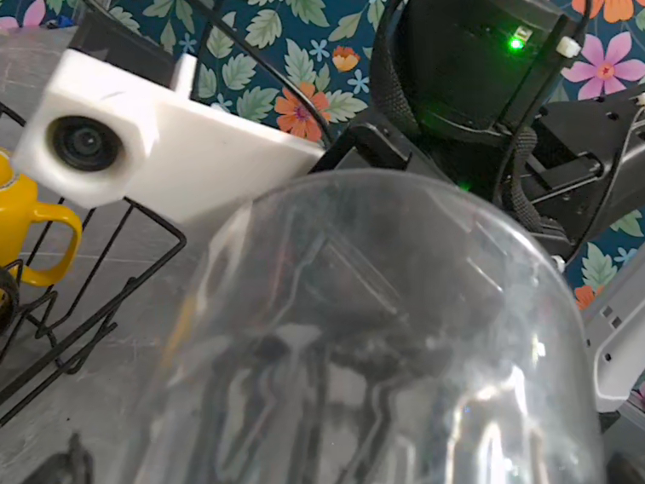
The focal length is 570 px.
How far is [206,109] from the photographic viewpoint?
17.5cm

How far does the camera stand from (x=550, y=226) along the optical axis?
25.6cm

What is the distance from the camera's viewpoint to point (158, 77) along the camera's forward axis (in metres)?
0.176

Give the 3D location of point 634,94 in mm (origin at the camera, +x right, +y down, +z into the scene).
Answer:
(168, -75, 293)

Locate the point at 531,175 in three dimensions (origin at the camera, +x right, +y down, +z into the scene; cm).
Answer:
(10.0, -3.1, 26.7)

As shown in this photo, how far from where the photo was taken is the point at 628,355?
0.448m

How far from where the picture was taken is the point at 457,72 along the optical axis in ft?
0.706

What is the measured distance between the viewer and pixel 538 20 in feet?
0.675

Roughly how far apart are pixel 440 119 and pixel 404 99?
0.055 ft

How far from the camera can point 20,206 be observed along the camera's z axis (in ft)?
1.249

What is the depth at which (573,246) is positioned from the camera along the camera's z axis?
27.4 cm

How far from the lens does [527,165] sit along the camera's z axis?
268 millimetres

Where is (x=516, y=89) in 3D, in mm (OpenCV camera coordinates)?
(79, -58, 222)

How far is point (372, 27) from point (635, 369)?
513 mm
